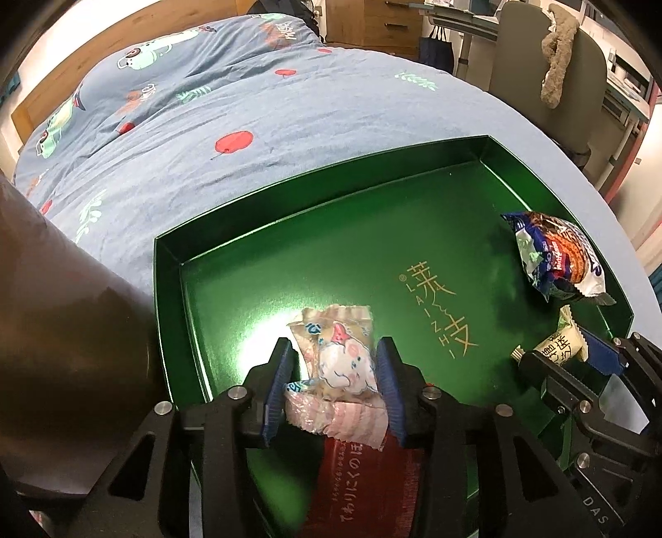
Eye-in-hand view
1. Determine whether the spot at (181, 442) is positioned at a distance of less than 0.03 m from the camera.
no
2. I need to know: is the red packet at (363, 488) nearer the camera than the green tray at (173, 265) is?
yes
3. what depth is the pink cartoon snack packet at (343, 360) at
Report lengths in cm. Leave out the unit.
9.4
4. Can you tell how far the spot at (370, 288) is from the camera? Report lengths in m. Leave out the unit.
0.146
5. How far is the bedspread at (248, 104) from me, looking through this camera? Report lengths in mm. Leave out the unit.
292
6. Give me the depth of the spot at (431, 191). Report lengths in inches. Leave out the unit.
7.3
